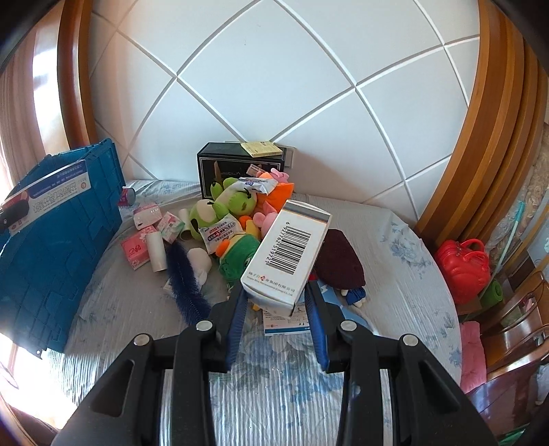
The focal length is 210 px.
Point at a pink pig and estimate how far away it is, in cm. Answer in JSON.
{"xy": [264, 220], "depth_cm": 50.7}
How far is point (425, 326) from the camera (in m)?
0.437
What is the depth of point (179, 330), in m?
0.404
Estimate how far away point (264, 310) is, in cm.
45.1
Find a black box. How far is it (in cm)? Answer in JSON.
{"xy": [233, 160], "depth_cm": 62.3}
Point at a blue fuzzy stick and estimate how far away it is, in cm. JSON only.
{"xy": [193, 305], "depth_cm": 37.7}
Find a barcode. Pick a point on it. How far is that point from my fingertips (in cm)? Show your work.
Where the fingertips would meet: pixel (276, 290), depth ~ 12.9 cm
Barcode: pixel (287, 254), depth ~ 11.0 cm
Ahead = object depth - fingertip depth = 11.0 - 12.9 = -1.9 cm
Right of the fingertips ~ 0.6 cm
Down from the fingertips ~ -2.5 cm
Distance = sqrt(ahead**2 + right**2 + down**2) = sqrt((-1.9)**2 + 0.6**2 + (-2.5)**2) = 3.2 cm
